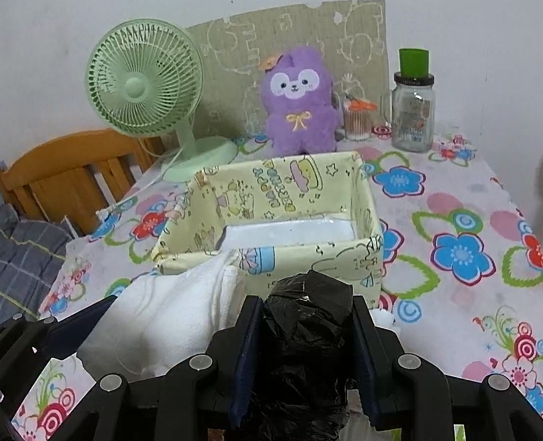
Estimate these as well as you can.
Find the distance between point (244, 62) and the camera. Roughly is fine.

0.59 m

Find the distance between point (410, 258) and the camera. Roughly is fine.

0.31 m

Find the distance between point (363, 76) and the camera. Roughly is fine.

0.56 m

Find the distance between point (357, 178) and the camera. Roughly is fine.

0.30 m

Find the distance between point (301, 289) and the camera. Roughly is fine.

0.11 m

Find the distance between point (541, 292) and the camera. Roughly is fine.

0.22 m

